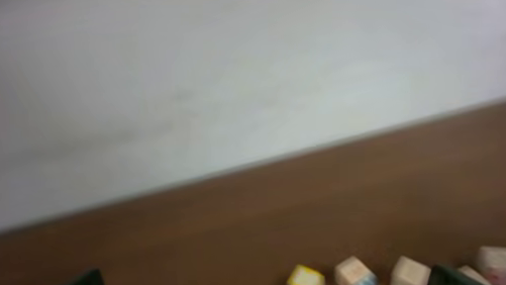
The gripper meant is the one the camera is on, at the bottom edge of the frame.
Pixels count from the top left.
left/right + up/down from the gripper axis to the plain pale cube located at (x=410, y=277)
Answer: 16.0 centimeters to the right / 20.2 centimeters down
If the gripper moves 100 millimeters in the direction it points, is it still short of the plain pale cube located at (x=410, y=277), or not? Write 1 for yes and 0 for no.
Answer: 1
